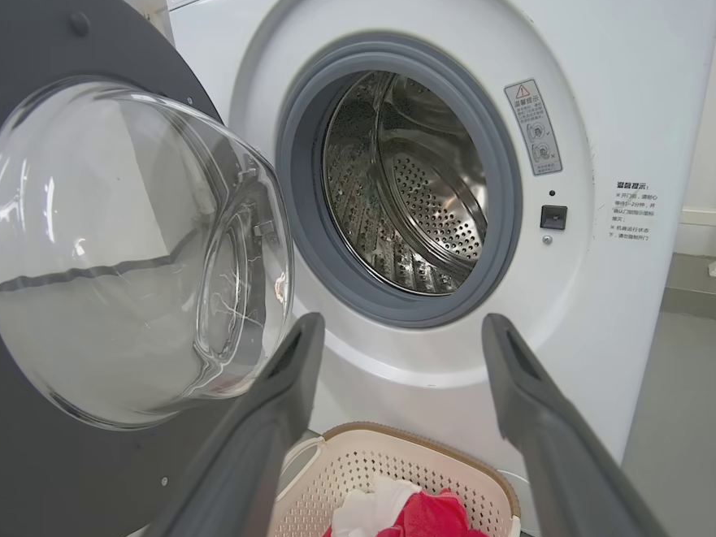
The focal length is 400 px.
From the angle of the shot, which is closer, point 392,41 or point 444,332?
point 392,41

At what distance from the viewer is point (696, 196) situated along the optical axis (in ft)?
3.110

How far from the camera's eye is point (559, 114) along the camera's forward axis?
31.8 cm

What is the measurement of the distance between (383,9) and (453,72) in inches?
3.69

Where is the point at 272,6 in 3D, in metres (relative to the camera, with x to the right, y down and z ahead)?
(-0.094, -0.285, 0.427)

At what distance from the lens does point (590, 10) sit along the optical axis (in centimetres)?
26.6

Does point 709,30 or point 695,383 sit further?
point 695,383

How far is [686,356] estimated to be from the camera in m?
0.824

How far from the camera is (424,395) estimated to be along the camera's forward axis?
52.0 cm

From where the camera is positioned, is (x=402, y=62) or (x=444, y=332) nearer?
(x=402, y=62)

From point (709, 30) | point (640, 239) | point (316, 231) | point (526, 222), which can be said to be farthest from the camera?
point (316, 231)

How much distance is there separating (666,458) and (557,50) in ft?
2.219

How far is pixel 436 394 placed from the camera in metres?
0.507

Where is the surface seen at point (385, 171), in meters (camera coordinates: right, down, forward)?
(0.052, -0.194, 0.793)

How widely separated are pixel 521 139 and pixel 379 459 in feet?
1.560

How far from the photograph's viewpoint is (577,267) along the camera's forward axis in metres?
0.356

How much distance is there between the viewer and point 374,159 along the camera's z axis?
31.06 inches

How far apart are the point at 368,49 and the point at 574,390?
0.404 metres

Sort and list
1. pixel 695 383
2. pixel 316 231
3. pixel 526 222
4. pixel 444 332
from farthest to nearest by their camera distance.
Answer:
1. pixel 695 383
2. pixel 316 231
3. pixel 444 332
4. pixel 526 222

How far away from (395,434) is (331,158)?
1.357 ft

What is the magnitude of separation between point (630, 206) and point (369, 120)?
50.5 cm

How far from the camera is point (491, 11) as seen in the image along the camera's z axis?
313mm

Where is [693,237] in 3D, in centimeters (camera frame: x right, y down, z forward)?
(88.5, -8.1, 97.3)
